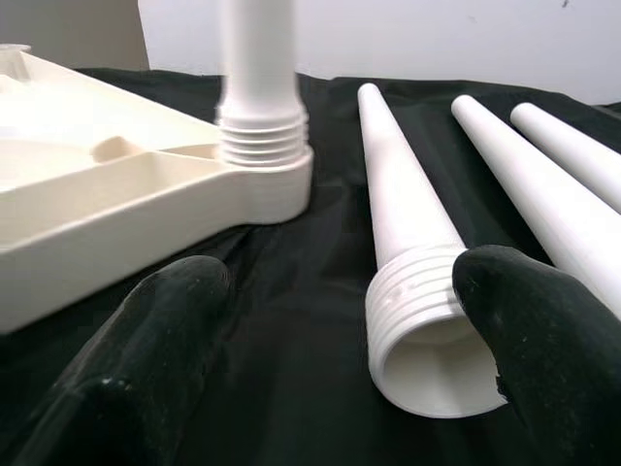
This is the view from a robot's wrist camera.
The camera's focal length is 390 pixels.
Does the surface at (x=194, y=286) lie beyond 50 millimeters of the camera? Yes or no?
Yes.

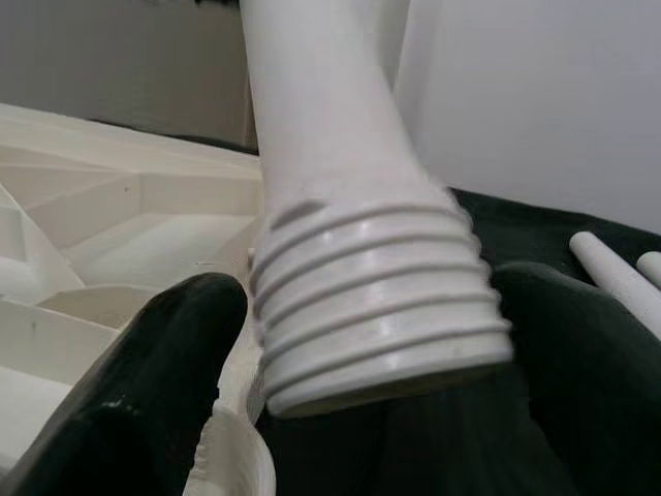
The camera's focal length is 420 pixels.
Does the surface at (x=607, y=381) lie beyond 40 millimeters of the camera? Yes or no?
Yes.

